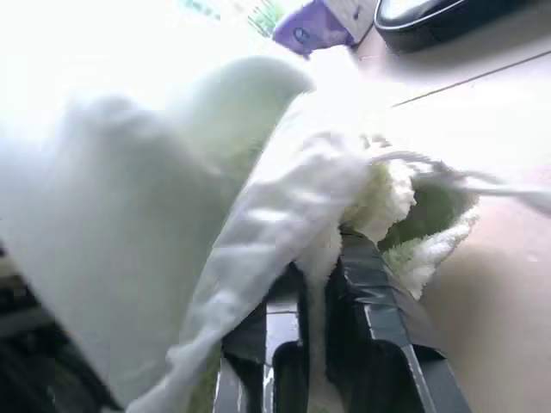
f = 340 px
Please determine whether the towel at <405, 202> is closer to the camera than pixel <419, 87>. Return a boolean.
True
Please determine whether pixel <367, 208> is closer to the camera than pixel <367, 286>. Return a boolean.
False
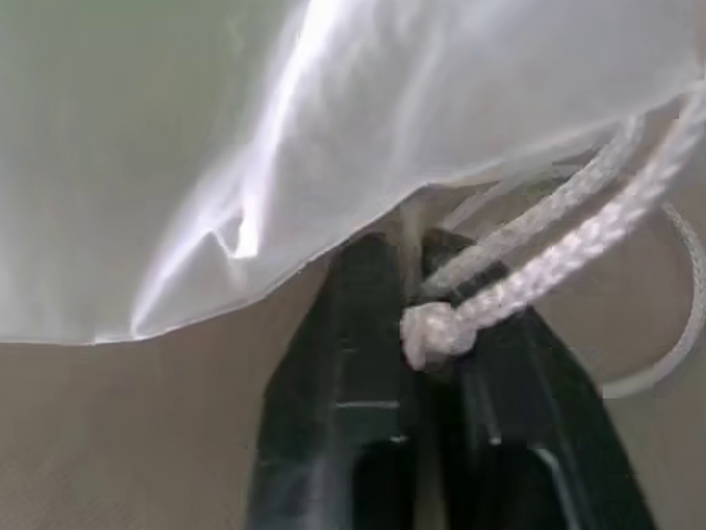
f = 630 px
Please determine whether pixel <24, 427> is closer to the camera than pixel <649, 314>. Return a boolean.
True
Please determine whether pixel <705, 253> is closer to the camera than pixel <246, 283>. Return a boolean.
False
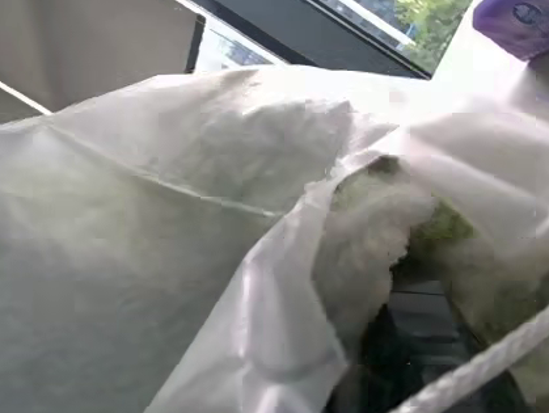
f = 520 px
Please determine whether the small light-green fluffy terry towel at <383, 231> is closer to the camera than pixel <233, 133>. Return a boolean.
True
